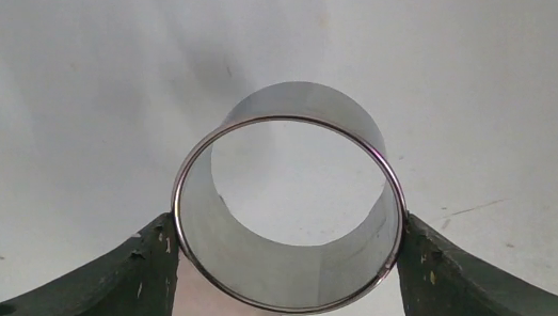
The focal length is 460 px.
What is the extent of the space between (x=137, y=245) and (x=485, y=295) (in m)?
0.079

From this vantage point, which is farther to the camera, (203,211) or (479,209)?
(479,209)

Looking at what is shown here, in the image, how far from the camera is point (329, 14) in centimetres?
19.3

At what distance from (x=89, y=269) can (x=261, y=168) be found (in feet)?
0.416

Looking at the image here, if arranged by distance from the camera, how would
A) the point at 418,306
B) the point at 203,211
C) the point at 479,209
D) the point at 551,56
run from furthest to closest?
the point at 479,209, the point at 551,56, the point at 203,211, the point at 418,306

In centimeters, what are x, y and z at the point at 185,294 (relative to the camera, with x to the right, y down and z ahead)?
(-5.1, 7.4, 24.9)

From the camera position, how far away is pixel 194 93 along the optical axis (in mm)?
209

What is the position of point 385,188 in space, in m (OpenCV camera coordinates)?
(0.036, 0.010, 0.154)

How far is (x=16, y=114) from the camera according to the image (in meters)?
0.220

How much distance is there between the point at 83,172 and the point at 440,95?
0.172 meters

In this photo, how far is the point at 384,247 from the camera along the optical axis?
0.467ft

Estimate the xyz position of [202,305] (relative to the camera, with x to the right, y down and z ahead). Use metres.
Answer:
(-0.042, 0.081, 0.250)

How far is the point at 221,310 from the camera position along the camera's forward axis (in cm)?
25.1

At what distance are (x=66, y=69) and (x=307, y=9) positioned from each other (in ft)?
0.366

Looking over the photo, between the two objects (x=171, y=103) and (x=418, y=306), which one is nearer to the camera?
(x=418, y=306)

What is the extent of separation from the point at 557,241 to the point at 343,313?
0.115 meters

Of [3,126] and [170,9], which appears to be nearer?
[170,9]

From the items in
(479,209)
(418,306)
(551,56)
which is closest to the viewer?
(418,306)

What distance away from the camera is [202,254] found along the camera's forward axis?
144mm

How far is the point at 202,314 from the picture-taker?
0.252 metres

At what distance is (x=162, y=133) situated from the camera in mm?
217

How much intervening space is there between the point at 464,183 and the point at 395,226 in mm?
92

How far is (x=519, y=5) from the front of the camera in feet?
0.607
